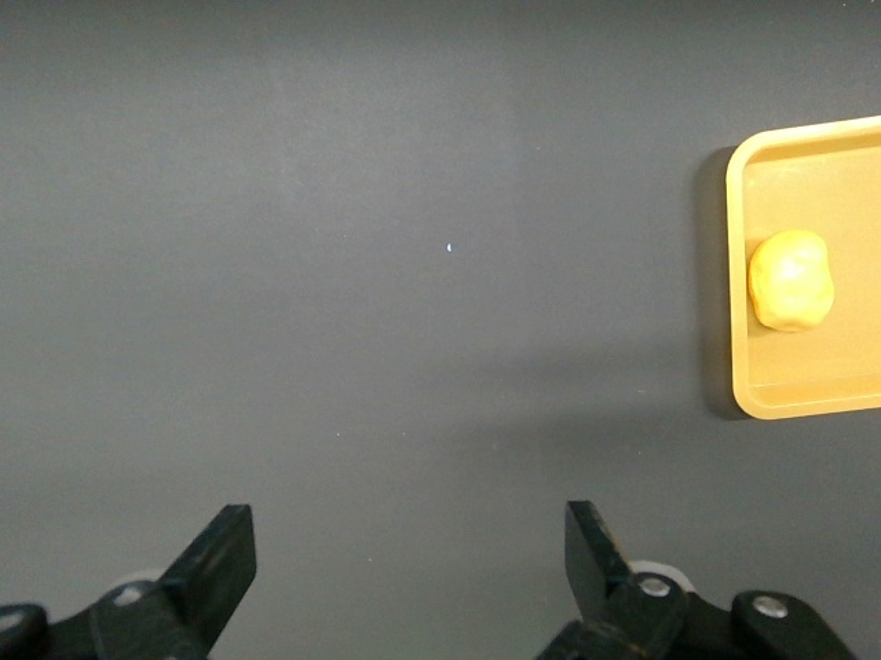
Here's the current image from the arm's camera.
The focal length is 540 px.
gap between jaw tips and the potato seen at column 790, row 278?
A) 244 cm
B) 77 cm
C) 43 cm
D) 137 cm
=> C) 43 cm
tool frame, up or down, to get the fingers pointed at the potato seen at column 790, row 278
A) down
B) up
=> B) up
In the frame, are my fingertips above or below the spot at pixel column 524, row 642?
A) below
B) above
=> B) above
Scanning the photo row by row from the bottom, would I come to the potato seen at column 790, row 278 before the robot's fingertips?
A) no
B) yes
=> A) no
